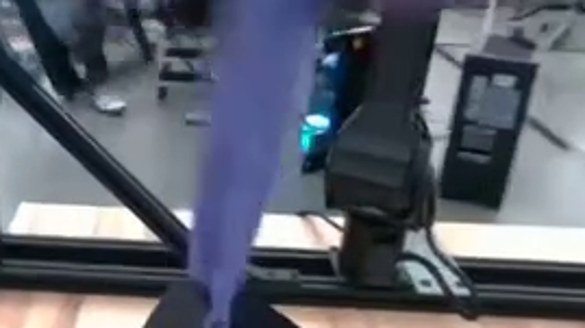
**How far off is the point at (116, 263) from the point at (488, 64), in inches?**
82 in

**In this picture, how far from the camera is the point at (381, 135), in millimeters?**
608 mm

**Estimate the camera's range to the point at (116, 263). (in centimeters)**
65 cm

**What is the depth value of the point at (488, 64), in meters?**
2.55 m

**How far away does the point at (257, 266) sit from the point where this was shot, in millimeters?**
669 mm

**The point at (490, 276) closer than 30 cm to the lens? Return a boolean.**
false

